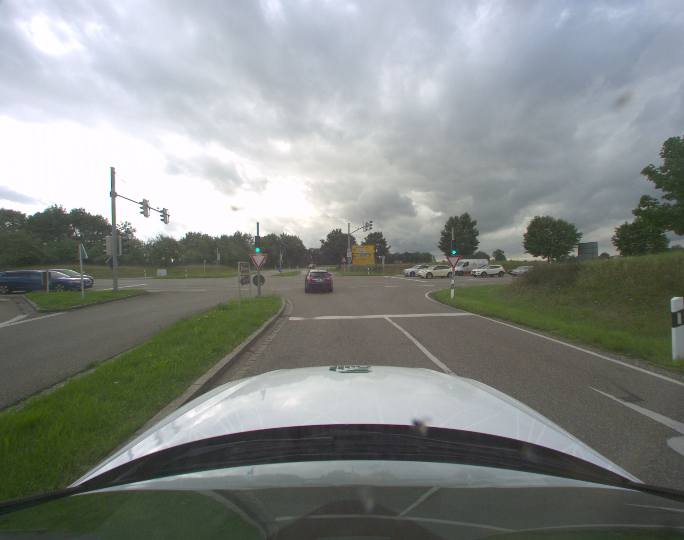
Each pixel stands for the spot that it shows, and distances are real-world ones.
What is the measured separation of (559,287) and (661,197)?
345 inches

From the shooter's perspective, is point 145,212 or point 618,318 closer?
point 618,318

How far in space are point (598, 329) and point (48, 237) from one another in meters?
76.2

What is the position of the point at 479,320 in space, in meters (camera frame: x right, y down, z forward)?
(3.97, 1.54, 7.64)

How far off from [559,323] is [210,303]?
1333cm

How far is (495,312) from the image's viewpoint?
8.40 metres

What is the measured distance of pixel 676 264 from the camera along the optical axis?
7.68 m

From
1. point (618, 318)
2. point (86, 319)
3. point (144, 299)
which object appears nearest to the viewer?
point (618, 318)

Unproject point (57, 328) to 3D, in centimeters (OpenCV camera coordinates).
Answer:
(-861, 176, 761)

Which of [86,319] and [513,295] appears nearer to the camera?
[86,319]

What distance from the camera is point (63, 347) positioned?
18.3 feet

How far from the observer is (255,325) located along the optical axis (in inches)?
258

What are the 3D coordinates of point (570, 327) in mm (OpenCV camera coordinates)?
(5322, 1389, 6082)

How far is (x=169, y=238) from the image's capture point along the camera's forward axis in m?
49.4

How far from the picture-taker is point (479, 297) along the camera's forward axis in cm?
1356

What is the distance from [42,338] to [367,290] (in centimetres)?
1437

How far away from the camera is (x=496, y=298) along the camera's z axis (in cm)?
1276

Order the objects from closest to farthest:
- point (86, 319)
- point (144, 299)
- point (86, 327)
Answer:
point (86, 327) → point (86, 319) → point (144, 299)

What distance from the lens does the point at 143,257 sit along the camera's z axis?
53.4m

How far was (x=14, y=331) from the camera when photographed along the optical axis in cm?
725

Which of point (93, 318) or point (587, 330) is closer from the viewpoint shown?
point (587, 330)

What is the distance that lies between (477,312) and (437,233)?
691 centimetres

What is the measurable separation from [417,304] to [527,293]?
5.33 meters
